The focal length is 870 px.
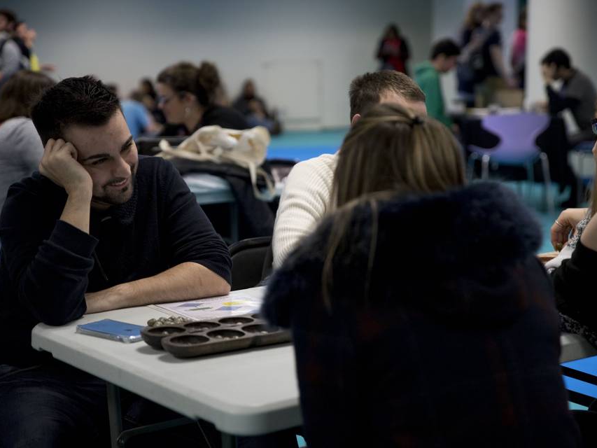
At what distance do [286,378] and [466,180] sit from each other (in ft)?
1.47

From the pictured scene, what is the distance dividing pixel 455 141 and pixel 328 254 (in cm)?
27

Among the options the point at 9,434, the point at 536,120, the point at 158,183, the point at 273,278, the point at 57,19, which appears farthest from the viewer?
the point at 57,19

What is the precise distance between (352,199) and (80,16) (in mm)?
15712

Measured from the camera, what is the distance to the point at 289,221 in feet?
7.27

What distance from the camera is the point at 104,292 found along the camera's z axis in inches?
78.9

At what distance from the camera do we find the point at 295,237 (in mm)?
2172

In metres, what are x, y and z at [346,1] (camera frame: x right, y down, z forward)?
(0.99, -4.63, 18.03)

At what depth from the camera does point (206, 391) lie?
53.0 inches

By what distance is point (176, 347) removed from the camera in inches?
59.8

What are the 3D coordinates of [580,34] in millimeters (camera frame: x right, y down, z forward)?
(2936, -1971, 8981)

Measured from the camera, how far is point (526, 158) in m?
7.71

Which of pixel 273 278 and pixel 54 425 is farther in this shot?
pixel 54 425

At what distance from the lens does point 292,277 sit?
3.91 ft

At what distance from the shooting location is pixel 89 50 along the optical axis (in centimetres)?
1606

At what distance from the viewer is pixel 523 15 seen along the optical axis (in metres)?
11.2

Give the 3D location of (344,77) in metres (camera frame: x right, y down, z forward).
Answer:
(0.97, -3.09, 18.25)

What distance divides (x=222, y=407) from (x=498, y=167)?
783 cm

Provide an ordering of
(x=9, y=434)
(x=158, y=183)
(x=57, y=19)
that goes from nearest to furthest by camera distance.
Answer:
(x=9, y=434), (x=158, y=183), (x=57, y=19)

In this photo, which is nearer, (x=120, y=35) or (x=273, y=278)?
(x=273, y=278)

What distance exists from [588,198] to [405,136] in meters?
1.08

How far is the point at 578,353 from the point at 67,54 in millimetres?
15273

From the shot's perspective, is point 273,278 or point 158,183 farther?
point 158,183
